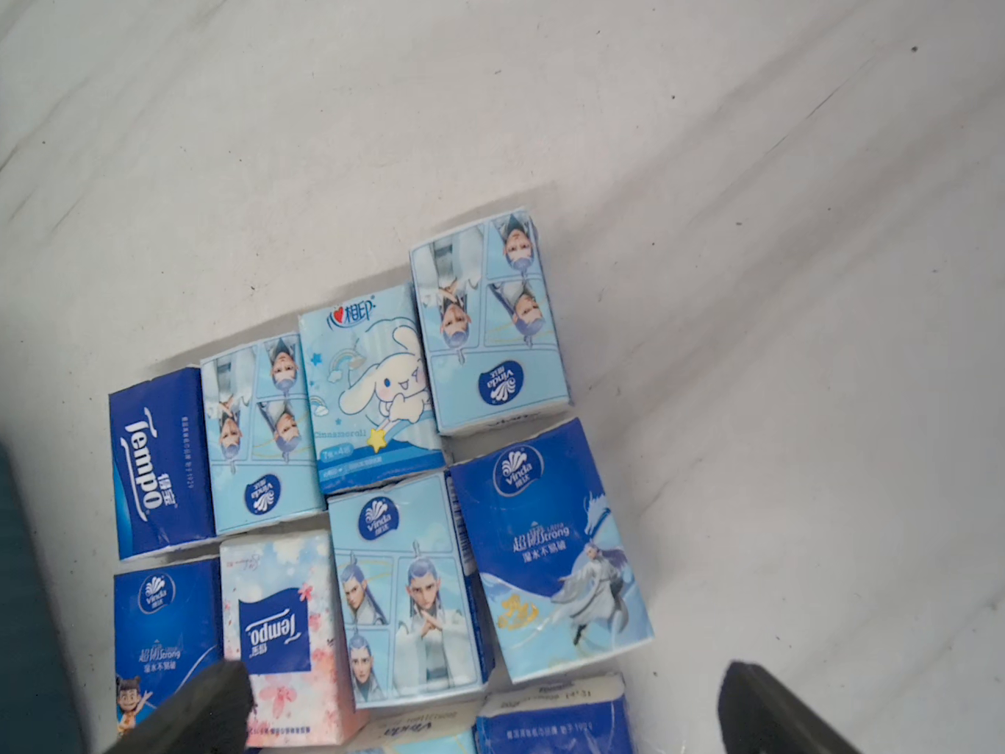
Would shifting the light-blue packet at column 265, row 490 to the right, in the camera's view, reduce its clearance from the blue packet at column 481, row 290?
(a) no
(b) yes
b
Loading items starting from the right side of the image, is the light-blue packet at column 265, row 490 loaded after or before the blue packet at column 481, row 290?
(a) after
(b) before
a
